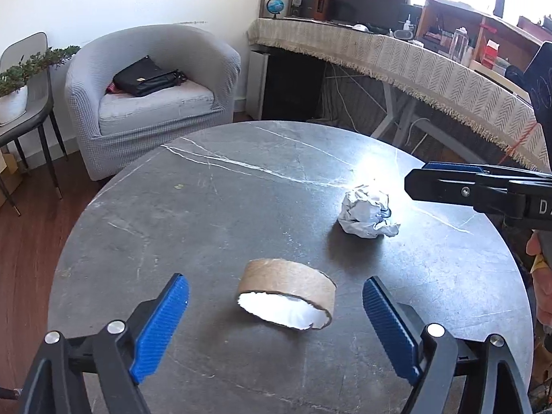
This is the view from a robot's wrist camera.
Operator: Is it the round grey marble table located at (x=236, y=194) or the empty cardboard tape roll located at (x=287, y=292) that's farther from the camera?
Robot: The round grey marble table.
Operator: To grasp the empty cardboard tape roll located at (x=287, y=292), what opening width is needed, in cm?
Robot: It's about 5.2cm across.
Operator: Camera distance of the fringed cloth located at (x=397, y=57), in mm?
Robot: Close to 685mm.
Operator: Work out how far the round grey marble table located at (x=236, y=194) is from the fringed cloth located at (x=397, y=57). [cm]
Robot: The distance is about 85.5cm.
